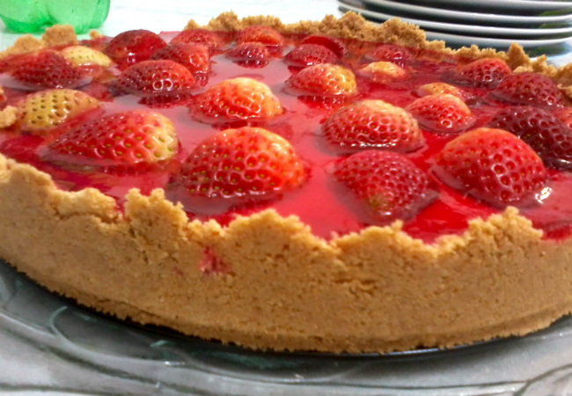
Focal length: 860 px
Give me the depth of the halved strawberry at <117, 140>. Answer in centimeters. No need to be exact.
approx. 25 centimeters

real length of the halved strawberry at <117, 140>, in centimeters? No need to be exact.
approx. 4 centimeters

